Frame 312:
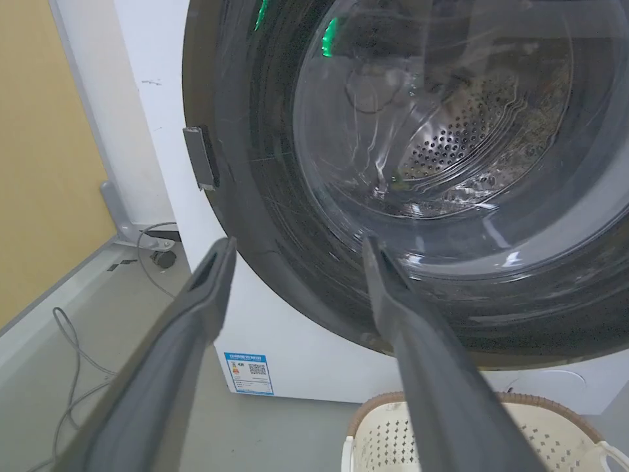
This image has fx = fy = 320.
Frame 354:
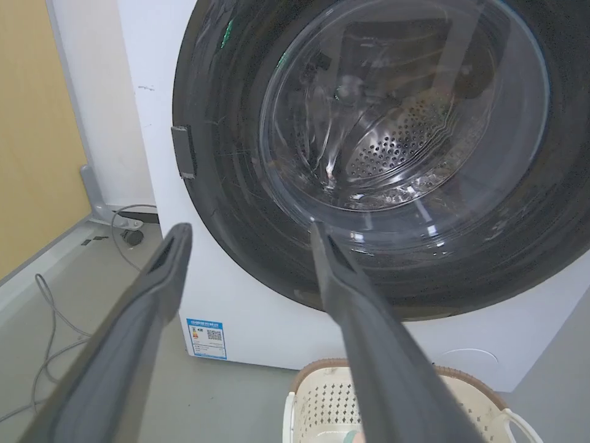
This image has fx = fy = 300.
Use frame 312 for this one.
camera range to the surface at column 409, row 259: 38.3 centimetres.
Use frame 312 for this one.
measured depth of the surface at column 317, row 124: 33.3 centimetres.
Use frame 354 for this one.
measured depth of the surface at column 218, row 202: 36.8 centimetres.
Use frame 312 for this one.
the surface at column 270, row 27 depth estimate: 25.2 centimetres.
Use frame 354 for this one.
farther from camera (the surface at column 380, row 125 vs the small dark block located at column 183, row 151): The surface at column 380, row 125.
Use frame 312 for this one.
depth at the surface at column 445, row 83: 31.7 centimetres.
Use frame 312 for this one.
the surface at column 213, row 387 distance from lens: 61.0 centimetres.
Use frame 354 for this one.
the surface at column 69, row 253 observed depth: 89.6 centimetres.
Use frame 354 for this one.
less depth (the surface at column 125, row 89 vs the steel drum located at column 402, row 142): The steel drum located at column 402, row 142.
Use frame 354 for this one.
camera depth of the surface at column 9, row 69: 62.0 centimetres.
